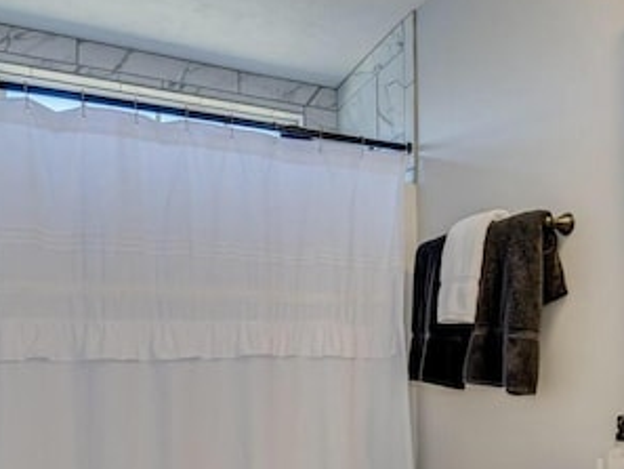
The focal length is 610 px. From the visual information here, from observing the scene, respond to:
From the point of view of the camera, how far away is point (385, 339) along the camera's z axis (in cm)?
207

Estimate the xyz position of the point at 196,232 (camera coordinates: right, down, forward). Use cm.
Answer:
(-33, 1, 196)

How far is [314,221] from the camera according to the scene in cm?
207

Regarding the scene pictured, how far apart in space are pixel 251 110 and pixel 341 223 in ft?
3.75

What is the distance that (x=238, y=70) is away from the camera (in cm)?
300

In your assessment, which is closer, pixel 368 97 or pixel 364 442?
pixel 364 442

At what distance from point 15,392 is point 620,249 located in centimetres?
159

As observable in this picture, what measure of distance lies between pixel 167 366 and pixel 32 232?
1.65ft

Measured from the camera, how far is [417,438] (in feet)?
6.94

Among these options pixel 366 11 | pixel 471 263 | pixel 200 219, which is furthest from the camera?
pixel 366 11

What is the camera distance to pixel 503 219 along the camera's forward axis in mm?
1582

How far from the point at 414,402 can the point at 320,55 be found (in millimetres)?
1535

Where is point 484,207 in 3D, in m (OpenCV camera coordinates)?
(0.53, -0.08, 1.83)

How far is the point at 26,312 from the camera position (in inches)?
70.8

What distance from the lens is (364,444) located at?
2.00 m

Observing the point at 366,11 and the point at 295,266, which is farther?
the point at 366,11

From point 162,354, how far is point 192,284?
0.22 meters

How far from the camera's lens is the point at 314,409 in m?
1.97

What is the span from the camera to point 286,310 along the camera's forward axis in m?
1.99

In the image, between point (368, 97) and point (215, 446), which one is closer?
point (215, 446)

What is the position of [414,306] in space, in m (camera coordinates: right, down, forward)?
(0.35, 0.24, 2.02)

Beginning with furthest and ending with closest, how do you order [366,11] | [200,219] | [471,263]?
1. [366,11]
2. [200,219]
3. [471,263]

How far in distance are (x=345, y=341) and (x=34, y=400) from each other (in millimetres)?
889
